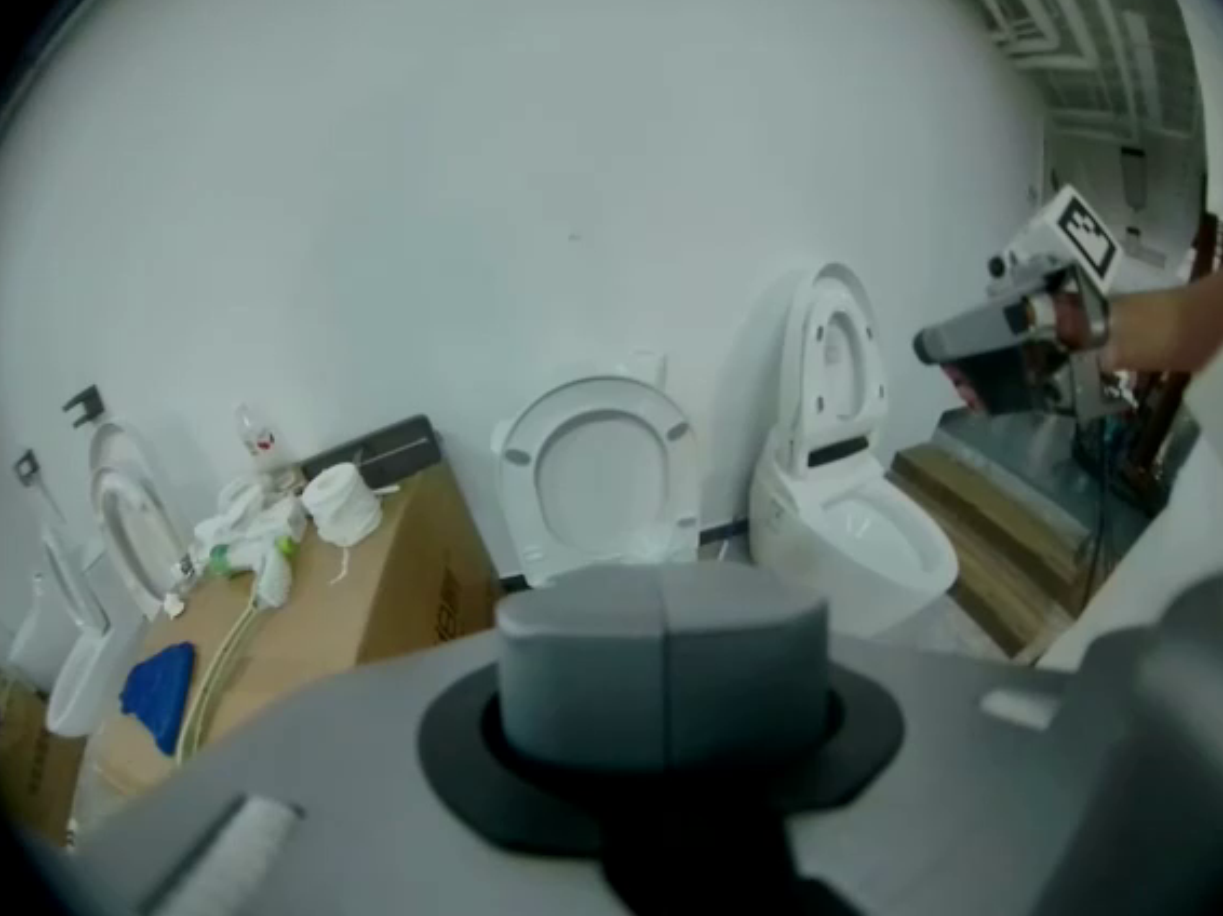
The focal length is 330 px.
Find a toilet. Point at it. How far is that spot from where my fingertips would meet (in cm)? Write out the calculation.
Where the fingertips would meet: pixel (668, 605), depth ≈ 11.0 cm
Toilet: pixel (597, 472), depth ≈ 56.3 cm
Forward = object depth - fingertip depth = 56.3 - 11.0 = 45.3 cm
Right of the fingertips ≈ -9.3 cm
Down from the fingertips ≈ -2.5 cm
Total distance = √(forward² + right² + down²) = √(45.3² + (-9.3)² + (-2.5)²) = 46.3 cm
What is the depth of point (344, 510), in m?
0.404
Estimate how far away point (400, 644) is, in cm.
37.1
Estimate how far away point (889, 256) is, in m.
0.856
